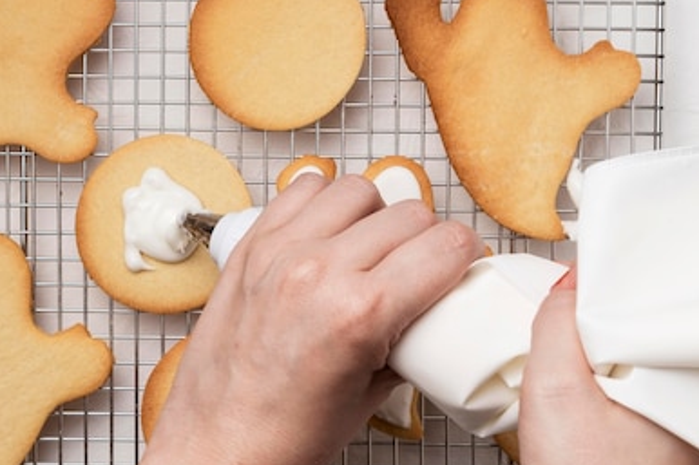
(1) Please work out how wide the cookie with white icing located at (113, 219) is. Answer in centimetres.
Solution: 7.5 centimetres.
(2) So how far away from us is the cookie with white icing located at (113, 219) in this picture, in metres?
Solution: 0.742 metres.
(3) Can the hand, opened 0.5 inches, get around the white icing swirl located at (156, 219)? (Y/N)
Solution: N.
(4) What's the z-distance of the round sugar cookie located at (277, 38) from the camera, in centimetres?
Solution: 74.3 centimetres.
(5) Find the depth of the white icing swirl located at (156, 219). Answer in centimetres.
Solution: 73.2 centimetres.
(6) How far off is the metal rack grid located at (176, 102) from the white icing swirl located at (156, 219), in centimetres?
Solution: 6.2 centimetres.
